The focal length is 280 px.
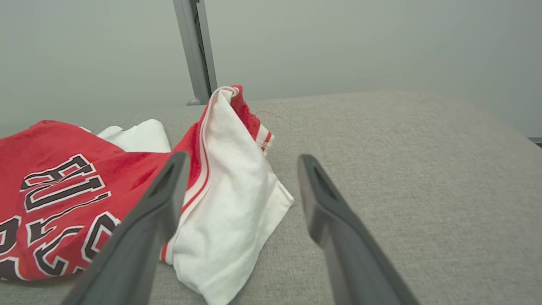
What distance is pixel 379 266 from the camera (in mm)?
70

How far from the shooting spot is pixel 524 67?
0.68m

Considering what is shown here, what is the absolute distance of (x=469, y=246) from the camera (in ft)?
0.67

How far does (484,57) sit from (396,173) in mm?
598

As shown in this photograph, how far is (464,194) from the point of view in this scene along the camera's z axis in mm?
244

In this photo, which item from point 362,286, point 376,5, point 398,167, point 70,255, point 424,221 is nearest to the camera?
point 362,286

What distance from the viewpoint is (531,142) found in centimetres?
31.0

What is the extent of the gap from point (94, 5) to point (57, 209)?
1.852ft

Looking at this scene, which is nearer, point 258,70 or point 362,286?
point 362,286

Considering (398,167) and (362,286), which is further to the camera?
(398,167)

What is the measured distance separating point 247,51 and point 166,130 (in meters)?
0.37

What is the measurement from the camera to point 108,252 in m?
0.06

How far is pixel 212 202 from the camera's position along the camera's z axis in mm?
186

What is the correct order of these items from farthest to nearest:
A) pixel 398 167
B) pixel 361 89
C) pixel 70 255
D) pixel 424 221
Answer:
pixel 361 89
pixel 398 167
pixel 424 221
pixel 70 255

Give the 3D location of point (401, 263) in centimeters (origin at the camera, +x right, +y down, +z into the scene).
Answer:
(8.8, 7.5, 19.5)

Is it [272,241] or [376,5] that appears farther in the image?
[376,5]

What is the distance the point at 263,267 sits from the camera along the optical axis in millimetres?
192

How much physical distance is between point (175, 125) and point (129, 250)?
1.017ft

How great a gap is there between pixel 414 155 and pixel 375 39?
44.0 centimetres

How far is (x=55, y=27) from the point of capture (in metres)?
0.58

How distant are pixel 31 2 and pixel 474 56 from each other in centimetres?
101.9

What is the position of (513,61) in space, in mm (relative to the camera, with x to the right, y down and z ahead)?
(567, -213, 668)

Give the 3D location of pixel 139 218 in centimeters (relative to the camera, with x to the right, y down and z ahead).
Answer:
(-3.6, 1.8, 7.2)
